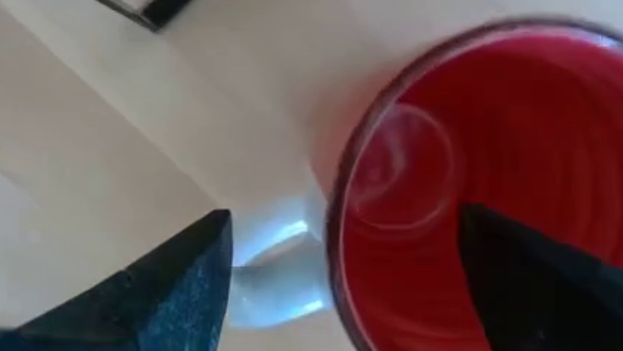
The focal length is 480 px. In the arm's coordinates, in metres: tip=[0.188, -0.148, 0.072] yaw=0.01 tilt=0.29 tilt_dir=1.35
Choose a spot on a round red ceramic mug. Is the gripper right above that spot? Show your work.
Round red ceramic mug: at (532, 198)
Where the gripper would land: (312, 188)
Offset right in the image ≈ 0.076 m
Offset up in the image ≈ -0.001 m
Image right, in the arm's axes = (cos(yaw), sin(yaw)) = (cos(0.01), sin(0.01)) = (1.000, 0.010)
Image up, in the arm's axes = (-sin(yaw), cos(yaw)) = (-0.010, 1.000)
Move = offset right × image right + offset up × image up = 0.076 × (1.000, 0.010) + (-0.001) × (-0.010, 1.000) = (0.076, 0.000) m
Goal = tip + move = (0.188, -0.148) + (0.076, 0.000) = (0.264, -0.148) m
Length of the move = √(0.076² + 0.000²) = 0.076 m
Lined up (within 0.02 m)? 0.076 ≥ 0.02, so no
